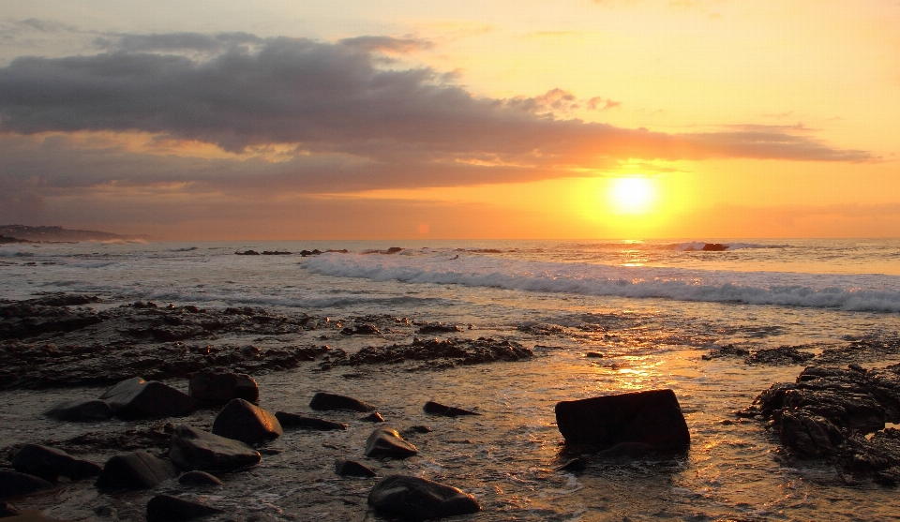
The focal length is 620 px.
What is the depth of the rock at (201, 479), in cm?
425.8
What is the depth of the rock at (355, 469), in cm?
445.5
